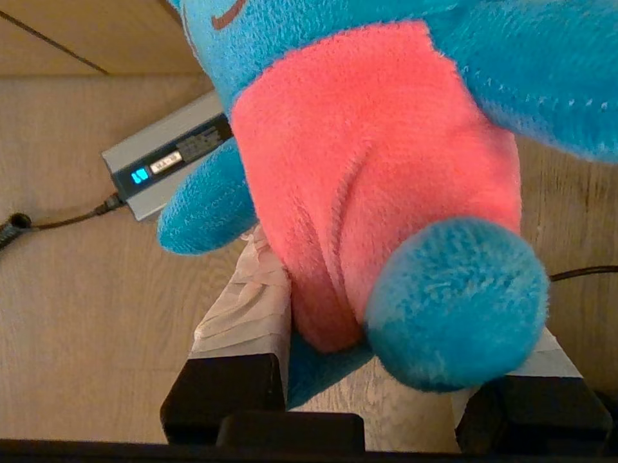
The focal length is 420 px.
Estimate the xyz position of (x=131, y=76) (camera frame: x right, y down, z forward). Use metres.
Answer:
(-0.239, -0.210, 0.576)

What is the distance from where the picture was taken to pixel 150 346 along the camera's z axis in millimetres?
606

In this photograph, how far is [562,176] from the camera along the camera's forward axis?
543mm

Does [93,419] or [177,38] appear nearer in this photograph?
[177,38]

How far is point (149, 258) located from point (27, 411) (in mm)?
308

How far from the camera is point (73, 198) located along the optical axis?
23.59 inches

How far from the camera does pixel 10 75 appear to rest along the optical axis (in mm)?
574

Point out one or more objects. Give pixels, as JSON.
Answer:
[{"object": "blue plush toy", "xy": [376, 174]}]

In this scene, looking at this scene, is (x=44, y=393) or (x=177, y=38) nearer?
(x=177, y=38)

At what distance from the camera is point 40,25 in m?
0.42

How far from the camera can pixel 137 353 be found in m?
0.61

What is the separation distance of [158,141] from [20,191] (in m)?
0.24

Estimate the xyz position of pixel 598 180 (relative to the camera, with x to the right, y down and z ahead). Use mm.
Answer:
(386, -68, 540)

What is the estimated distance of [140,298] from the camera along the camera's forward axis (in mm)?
601

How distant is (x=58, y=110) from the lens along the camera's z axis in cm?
59.3

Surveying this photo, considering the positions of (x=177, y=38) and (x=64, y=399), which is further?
(x=64, y=399)

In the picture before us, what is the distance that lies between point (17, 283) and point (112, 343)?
16.4cm

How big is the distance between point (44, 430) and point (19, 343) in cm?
13.8
